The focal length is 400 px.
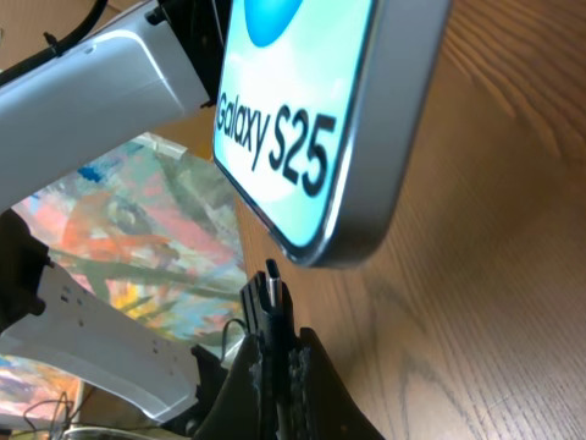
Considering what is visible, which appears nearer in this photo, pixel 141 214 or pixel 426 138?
pixel 426 138

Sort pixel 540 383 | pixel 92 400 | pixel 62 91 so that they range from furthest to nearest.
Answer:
pixel 92 400
pixel 540 383
pixel 62 91

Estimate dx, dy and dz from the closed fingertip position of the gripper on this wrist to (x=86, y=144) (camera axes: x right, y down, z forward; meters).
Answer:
(-0.115, -0.078, 0.129)

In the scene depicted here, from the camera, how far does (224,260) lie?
3.903 ft

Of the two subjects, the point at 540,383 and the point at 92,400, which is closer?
the point at 540,383

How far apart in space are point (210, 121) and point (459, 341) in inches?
25.70

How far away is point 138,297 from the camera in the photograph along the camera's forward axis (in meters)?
1.222

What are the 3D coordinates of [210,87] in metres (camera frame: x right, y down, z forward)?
(-0.047, -0.075, 0.221)

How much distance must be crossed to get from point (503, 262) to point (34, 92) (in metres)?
0.366

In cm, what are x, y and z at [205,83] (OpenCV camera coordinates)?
(-4.9, -7.6, 21.9)

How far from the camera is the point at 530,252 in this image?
1.099 ft

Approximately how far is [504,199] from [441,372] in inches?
6.50

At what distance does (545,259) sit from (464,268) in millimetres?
68

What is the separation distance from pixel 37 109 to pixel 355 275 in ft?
1.236

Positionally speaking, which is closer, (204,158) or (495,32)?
(495,32)

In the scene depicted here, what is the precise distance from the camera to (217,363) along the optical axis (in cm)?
46.5

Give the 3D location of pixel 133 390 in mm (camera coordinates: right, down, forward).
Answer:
(-147, 157, 355)

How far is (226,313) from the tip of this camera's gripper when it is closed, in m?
1.351

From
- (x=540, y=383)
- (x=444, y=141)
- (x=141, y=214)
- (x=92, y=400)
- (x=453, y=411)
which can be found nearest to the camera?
(x=540, y=383)

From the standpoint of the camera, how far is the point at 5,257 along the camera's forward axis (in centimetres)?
27.4

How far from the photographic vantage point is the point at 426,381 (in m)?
0.373

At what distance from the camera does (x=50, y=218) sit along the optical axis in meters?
0.919

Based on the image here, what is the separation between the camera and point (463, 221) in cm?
39.3

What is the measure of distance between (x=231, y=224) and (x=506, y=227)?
811mm

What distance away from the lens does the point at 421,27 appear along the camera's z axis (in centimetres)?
3.7

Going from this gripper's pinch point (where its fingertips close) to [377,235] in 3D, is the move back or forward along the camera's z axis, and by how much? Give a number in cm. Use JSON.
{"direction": "back", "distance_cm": 5.3}

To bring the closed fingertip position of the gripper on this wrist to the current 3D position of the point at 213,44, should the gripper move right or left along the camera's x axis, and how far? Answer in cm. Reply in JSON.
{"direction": "left", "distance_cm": 3.7}
